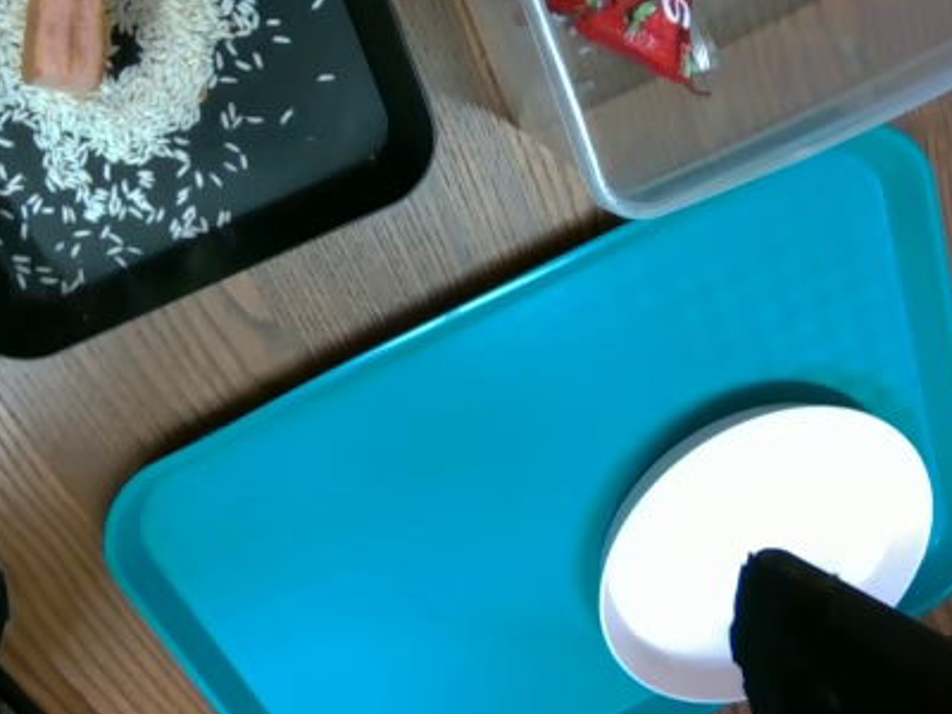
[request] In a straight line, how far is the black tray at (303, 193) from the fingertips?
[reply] around 23.5 centimeters
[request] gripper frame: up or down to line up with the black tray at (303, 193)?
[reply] down
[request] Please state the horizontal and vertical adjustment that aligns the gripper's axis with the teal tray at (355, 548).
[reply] left 0.8 centimeters, down 20.4 centimeters
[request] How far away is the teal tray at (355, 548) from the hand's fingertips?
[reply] around 29.9 centimeters
